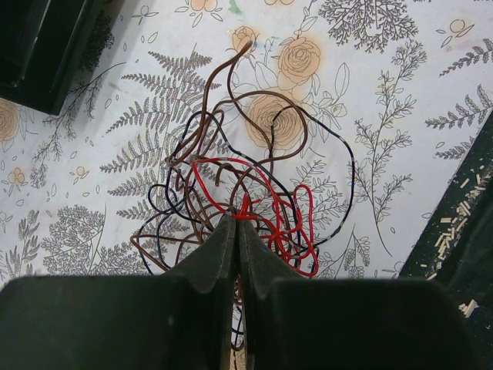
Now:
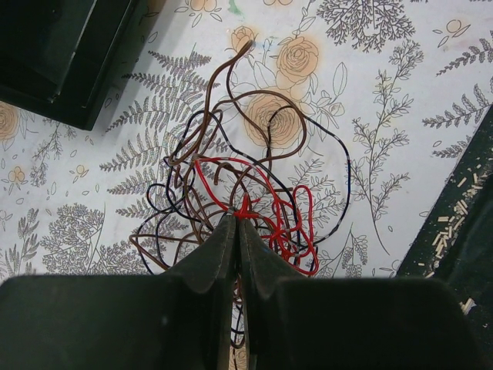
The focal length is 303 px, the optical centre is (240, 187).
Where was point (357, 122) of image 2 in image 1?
[360, 123]
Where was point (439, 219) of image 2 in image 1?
[442, 220]
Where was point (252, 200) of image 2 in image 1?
[252, 201]
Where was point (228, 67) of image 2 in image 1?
[228, 67]
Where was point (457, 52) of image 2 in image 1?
[461, 52]
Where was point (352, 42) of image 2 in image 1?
[354, 42]
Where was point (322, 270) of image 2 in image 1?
[324, 272]
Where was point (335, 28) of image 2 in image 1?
[337, 28]
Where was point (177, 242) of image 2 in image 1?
[178, 243]
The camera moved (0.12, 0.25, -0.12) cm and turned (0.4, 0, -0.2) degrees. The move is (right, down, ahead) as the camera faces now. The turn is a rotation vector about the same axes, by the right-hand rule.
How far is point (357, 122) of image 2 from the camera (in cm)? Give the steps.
Same point in image 1: (360, 123)
Lens distortion: small
Corrected for the turn = (360, 123) rotated by (-0.4, 0, 0.2) degrees = (360, 126)
Disparity in y = 126 − 122 = 4 px, too small to triangulate
Depth ≈ 18.9 cm
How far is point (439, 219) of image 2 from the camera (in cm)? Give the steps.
Same point in image 1: (442, 220)
Lens distortion: small
Corrected for the turn = (442, 220) rotated by (-0.4, 0, 0.2) degrees = (442, 223)
Disparity in y = 223 − 219 = 4 px, too small to triangulate
Depth ≈ 19.7 cm
